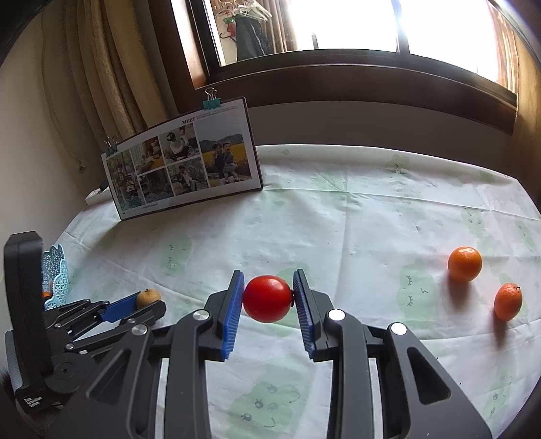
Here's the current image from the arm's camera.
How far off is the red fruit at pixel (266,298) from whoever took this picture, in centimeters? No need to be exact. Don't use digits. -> Eleven centimetres.
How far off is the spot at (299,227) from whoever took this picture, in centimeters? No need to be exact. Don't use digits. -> Twenty-four centimetres.
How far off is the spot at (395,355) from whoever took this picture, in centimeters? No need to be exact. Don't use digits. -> Five centimetres.
